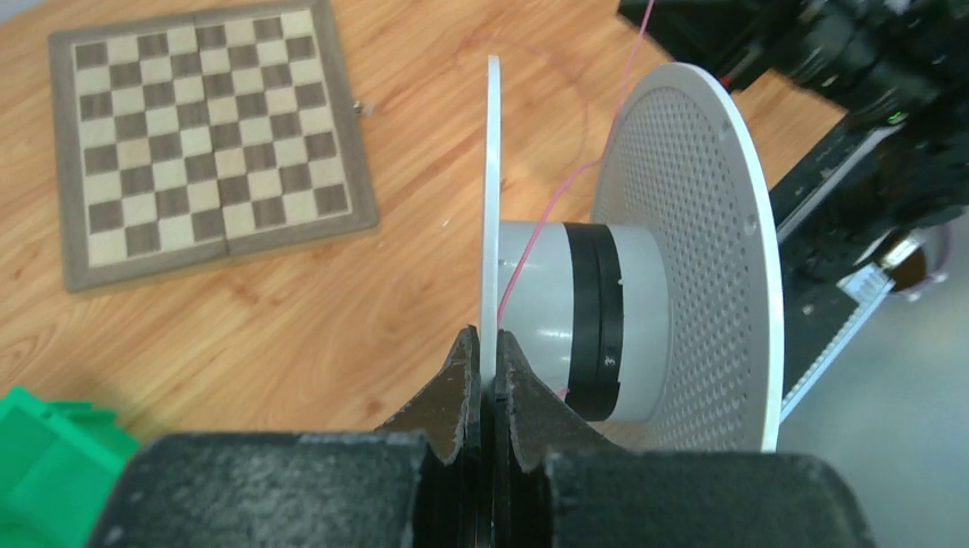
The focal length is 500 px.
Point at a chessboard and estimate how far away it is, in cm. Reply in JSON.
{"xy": [213, 171], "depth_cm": 48.2}
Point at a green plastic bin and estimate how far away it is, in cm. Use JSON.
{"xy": [45, 456], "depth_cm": 42.3}
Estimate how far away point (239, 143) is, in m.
0.493
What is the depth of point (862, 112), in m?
0.337
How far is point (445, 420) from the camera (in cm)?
8.0
